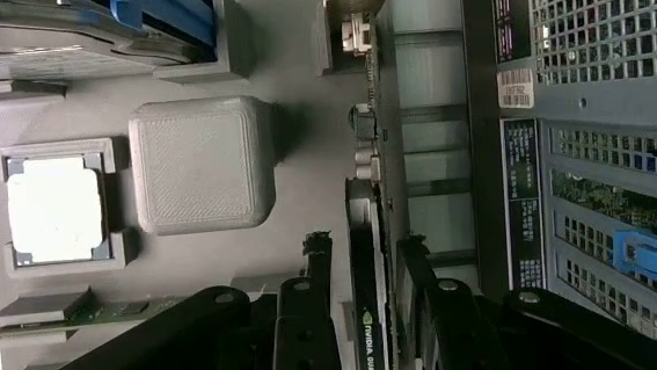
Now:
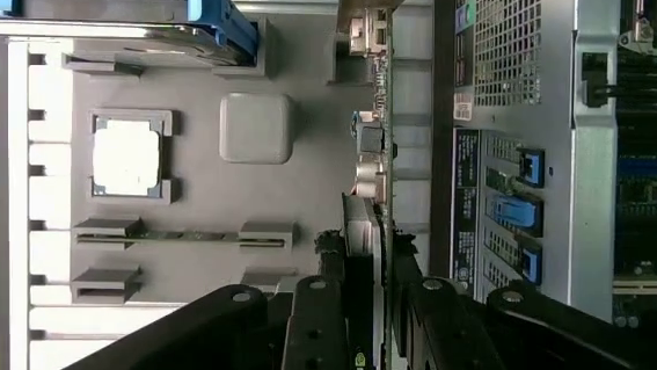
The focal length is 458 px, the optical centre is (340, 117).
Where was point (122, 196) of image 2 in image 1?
[56, 263]
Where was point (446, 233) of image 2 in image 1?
[502, 262]
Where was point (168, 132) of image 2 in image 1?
[111, 168]
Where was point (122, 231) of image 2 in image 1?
[60, 314]
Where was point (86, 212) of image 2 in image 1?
[12, 291]
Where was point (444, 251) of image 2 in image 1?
[500, 284]
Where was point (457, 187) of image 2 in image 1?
[511, 199]
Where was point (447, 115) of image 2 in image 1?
[489, 103]
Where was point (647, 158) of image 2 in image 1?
out of view
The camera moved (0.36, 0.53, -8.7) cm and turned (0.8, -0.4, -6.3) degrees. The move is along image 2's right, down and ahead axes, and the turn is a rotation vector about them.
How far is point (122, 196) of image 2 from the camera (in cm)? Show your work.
Match in image 1: (56, 263)
Lens distortion: small
Corrected for the turn = (56, 263) rotated by (-0.8, 0.4, 6.3) degrees = (45, 237)
Shift in x = 45 - 122 = -77 px
Pixels from centre = 45 - 340 = -295 px
Depth = (focal length * move right - pixels from centre * move ahead) / shift = (458 * 0.36 - (-295) * (-8.7)) / (-77) = (164.88 - 2566.5) / (-77) = -2401.62 / (-77) = 31.2 cm
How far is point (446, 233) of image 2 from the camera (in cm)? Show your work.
Match in image 1: (502, 262)
Lens distortion: small
Corrected for the turn = (502, 262) rotated by (-0.8, 0.4, 6.3) degrees = (489, 287)
Shift in y = 287 - 233 = 54 px
Pixels from centre = 287 - 117 = 170 px
Depth = (focal length * move down - pixels from centre * move ahead) / shift = (458 * 0.53 - 170 * (-8.7)) / 54 = (242.74 - (-1479)) / 54 = 1721.74 / 54 = 31.9 cm
